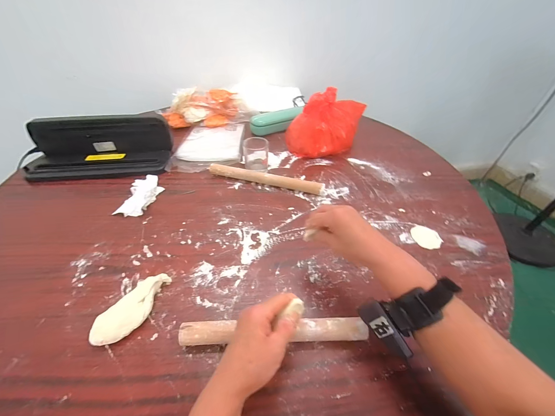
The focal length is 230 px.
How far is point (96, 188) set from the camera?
0.57 meters

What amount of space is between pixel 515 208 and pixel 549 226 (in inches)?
10.45

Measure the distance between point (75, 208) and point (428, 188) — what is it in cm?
84.6

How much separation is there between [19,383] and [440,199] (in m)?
0.81

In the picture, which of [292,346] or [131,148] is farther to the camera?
[131,148]

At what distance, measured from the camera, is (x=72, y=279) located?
1.281 ft

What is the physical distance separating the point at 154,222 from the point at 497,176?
8.335 ft

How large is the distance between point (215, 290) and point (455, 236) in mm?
490

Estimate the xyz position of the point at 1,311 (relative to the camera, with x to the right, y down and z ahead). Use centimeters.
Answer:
(-40.9, 15.3, 34.6)

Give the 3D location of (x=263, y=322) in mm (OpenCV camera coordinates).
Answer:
(-15, 124, 254)

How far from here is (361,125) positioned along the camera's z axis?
0.87 m

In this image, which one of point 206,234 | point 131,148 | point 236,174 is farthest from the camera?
point 131,148

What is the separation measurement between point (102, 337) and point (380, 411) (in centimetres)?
36.5

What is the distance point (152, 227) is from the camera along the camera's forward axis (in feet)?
1.58

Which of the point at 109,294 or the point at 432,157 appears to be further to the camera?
the point at 432,157

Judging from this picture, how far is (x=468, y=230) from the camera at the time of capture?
1.645 feet

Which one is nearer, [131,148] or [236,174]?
[236,174]

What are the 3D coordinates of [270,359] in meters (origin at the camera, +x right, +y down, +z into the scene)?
(-0.008, 0.156, 0.240)

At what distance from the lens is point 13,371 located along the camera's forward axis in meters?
0.30

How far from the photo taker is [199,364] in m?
0.31

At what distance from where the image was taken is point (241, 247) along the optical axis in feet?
1.46

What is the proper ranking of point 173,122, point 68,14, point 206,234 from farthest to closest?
point 68,14, point 173,122, point 206,234

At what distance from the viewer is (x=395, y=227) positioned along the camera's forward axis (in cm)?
50.3
